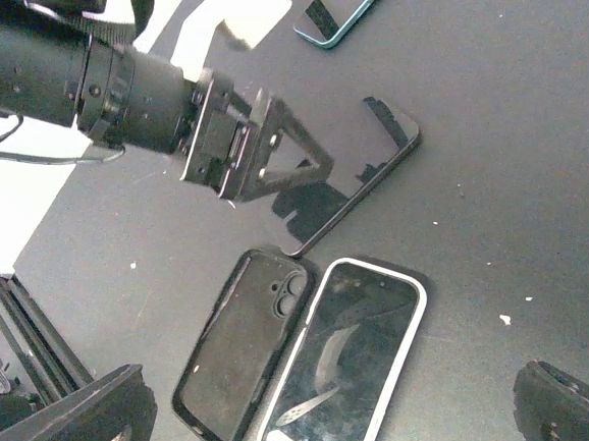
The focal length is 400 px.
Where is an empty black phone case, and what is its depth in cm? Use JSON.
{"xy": [245, 346], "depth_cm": 32.2}
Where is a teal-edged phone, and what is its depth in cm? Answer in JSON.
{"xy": [332, 19], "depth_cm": 40.8}
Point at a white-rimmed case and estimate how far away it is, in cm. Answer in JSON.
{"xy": [341, 371], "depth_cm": 27.3}
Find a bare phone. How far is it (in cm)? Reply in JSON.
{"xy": [357, 168], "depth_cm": 32.9}
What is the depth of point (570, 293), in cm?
22.7
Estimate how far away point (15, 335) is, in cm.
48.8
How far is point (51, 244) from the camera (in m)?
0.533
